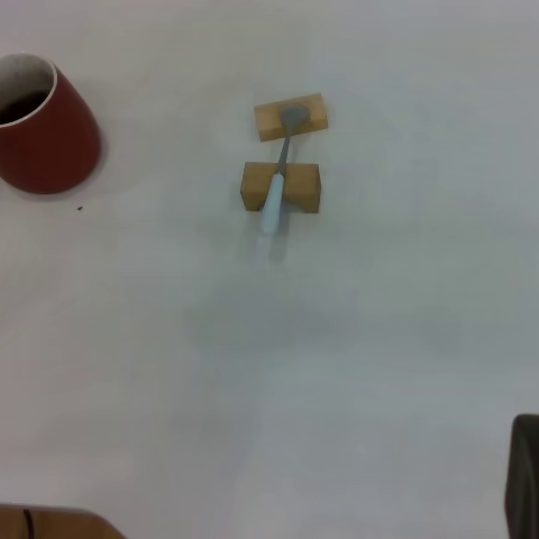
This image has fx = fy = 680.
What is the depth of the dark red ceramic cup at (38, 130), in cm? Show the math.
Physical size ≈ 10.9 cm
Opposite edges: (38, 57), (38, 192)
Size in pixels = 192 - 57 = 135 px
Distance from the camera = focal length · physical size / size in pixels = 680 · 10.9 / 135 = 54.9 cm
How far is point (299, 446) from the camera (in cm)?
47.7
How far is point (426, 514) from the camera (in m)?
0.451
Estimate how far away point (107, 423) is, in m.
0.493
